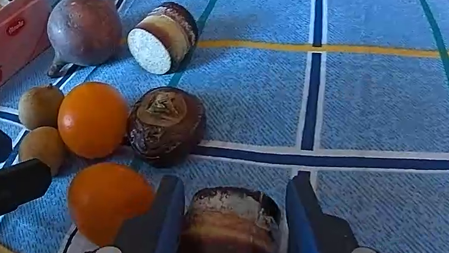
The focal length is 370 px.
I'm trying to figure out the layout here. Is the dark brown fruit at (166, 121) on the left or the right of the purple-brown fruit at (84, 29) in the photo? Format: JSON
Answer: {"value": "right"}
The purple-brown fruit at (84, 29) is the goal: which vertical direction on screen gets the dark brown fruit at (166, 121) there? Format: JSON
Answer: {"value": "up"}
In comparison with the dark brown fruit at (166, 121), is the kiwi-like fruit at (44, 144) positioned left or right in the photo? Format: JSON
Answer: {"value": "left"}
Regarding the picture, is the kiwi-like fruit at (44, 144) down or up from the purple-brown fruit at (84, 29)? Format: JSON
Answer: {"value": "down"}
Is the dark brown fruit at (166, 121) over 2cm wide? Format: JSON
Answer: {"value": true}
